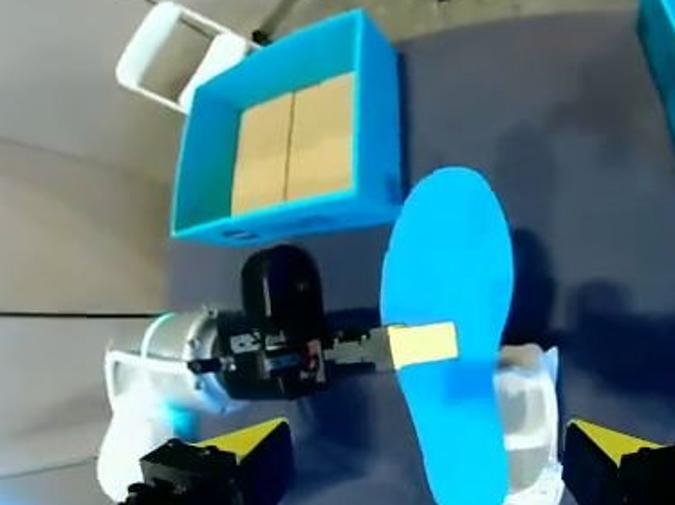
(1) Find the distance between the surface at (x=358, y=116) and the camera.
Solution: 44.6 centimetres
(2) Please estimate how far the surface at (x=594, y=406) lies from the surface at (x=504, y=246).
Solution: 32.8 centimetres
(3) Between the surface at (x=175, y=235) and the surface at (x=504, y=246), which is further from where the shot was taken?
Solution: The surface at (x=175, y=235)
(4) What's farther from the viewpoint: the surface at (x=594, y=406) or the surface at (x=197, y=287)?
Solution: The surface at (x=197, y=287)
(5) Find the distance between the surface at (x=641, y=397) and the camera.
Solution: 33.8 centimetres
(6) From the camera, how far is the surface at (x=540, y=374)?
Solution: 33.1 centimetres
